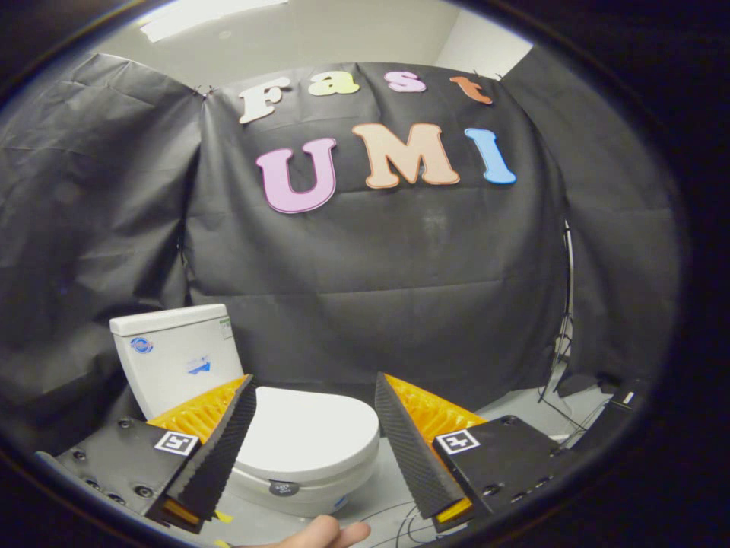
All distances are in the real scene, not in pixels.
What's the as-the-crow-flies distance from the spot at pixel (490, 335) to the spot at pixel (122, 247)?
129.9 cm.
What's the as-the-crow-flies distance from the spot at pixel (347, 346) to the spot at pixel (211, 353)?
42.1 cm.
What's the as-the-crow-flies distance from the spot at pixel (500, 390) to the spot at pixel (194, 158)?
165.2 cm.
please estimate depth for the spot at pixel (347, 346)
77.7 cm.
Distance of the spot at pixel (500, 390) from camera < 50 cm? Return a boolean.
False
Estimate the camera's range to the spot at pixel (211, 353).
53.6 cm.
